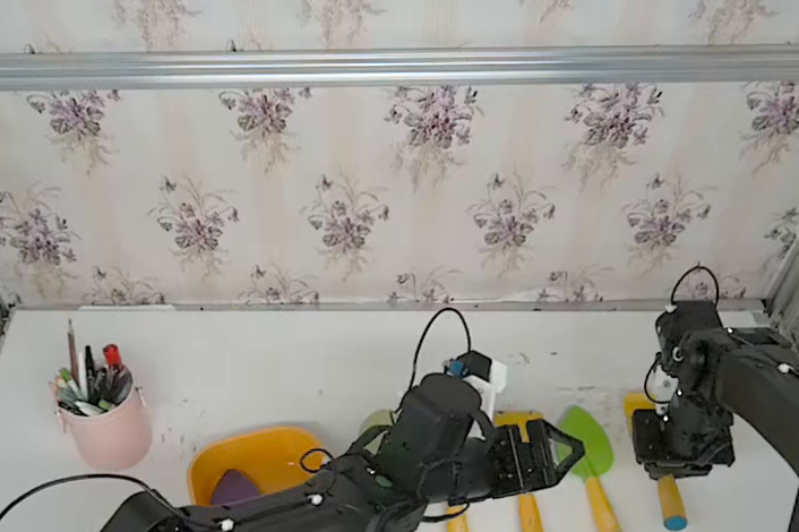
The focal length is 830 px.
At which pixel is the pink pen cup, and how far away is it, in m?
(99, 405), 0.958 m
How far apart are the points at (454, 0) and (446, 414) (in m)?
0.53
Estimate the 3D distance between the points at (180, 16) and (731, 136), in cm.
70.7
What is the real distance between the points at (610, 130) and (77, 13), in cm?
66.7
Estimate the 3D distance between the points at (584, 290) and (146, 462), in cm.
69.4
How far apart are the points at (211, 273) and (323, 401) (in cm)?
27.2
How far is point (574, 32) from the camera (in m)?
0.97
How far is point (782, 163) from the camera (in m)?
1.10
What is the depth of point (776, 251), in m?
1.21
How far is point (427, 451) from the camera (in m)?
0.71
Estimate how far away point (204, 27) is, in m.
0.95
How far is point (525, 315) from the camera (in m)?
1.25
